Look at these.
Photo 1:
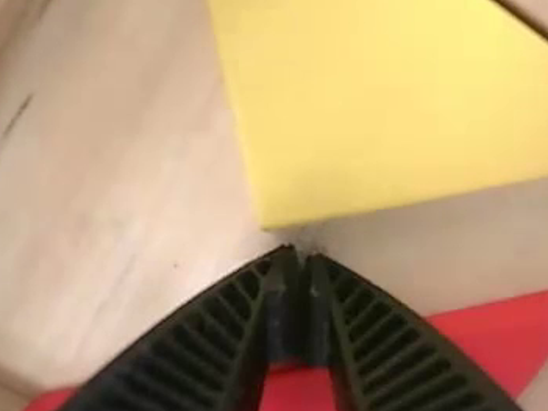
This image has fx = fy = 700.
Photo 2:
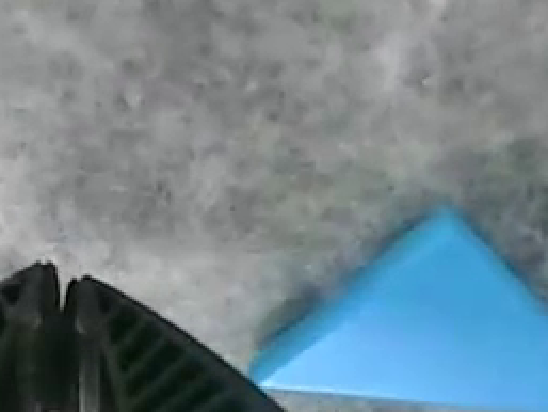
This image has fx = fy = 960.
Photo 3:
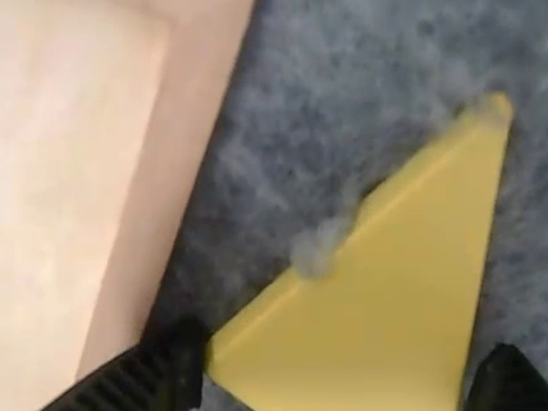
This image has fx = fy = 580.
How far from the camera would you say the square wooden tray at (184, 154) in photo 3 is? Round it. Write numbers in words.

nine centimetres

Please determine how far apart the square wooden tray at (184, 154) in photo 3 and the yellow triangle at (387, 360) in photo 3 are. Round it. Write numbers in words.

five centimetres

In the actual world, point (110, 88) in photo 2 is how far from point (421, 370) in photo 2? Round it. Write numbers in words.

five centimetres

